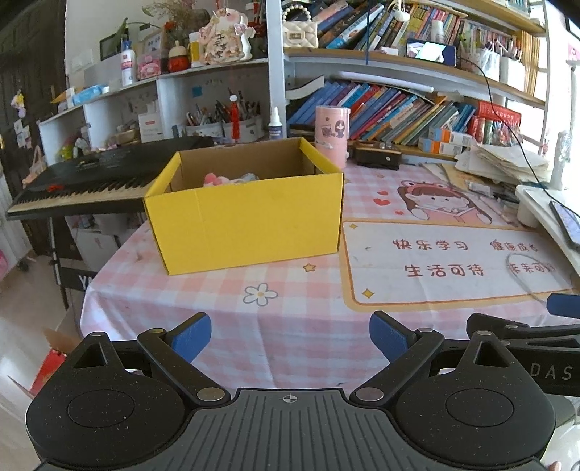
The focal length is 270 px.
Depth check: which is nearer the camera, pixel [352, 439] or pixel [290, 169]?
Answer: Pixel [352, 439] sits closer.
whether pixel [226, 229] is farther from the viewer than pixel [145, 40]
Answer: No.
Can you estimate how far pixel [95, 351] is from pixel [442, 201]?
Answer: Best guess: 0.606 metres.
Depth of pixel [472, 134] from the viewer?
Answer: It's 0.697 metres away.
Pixel [95, 351] — depth?
Answer: The camera is 0.073 metres from pixel [95, 351].
Let me know the depth of pixel [442, 201].
Answer: I'd estimate 0.513 metres.
